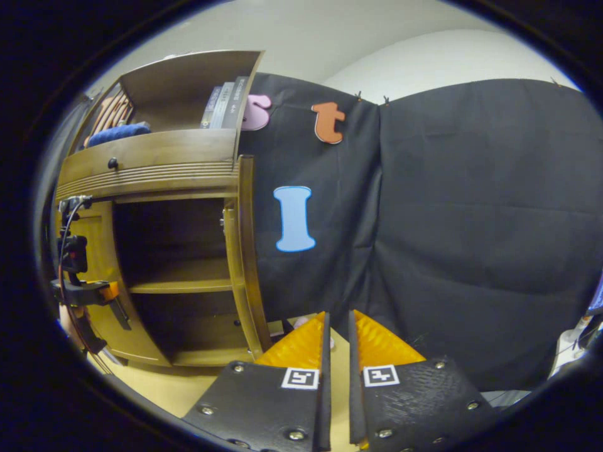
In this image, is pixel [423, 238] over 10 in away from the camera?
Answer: Yes.
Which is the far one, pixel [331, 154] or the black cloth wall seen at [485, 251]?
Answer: Pixel [331, 154] is the farther one.
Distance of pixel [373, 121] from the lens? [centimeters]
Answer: Its depth is about 98.8 cm.
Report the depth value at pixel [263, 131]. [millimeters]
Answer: I'd estimate 808 mm.
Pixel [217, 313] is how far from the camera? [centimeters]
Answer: Pixel [217, 313] sits about 69.8 cm away.
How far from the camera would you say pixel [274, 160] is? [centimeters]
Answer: About 82.8 cm from the camera.
